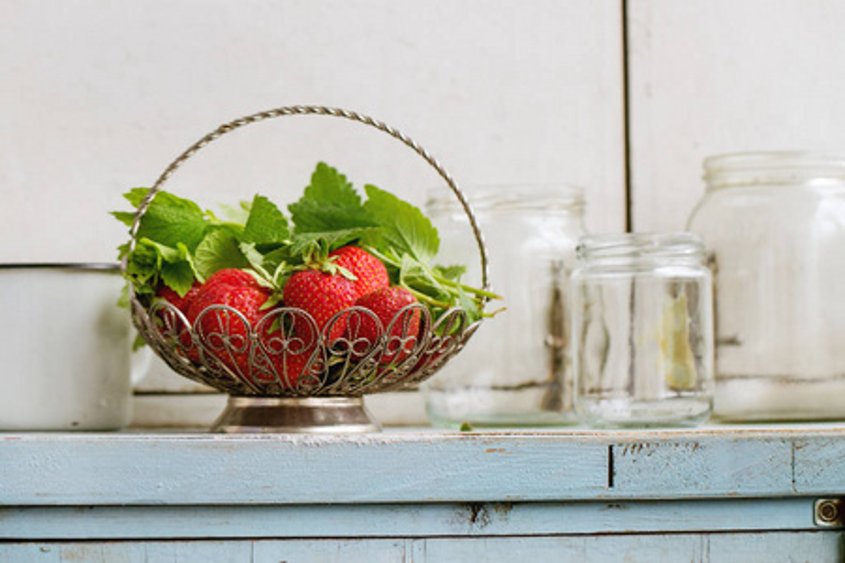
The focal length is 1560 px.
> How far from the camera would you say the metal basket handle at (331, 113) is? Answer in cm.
It's roughly 77.2 cm from the lens.
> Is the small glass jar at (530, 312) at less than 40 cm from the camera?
no
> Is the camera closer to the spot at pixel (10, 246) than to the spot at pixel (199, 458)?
no
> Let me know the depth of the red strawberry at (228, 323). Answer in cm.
About 72.0 cm from the camera.
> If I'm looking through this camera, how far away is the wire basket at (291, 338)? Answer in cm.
Maybe 72.3 cm.
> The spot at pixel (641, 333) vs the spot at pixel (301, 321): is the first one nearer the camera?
no
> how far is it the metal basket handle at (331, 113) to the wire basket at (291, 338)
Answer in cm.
Approximately 12.1 cm.
